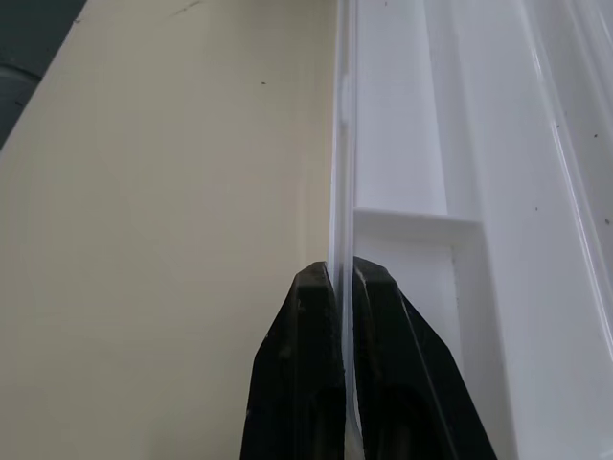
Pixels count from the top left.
Q: Looking at this photo, would you say the pencil case near (401, 143) is nearer to the camera than the surface at (391, 346)?
A: no
Q: Give me the depth of the surface at (456, 45).
A: about 14.1 centimetres
Q: What depth would a depth sensor at the camera report for the surface at (264, 385)?
A: about 6.3 centimetres
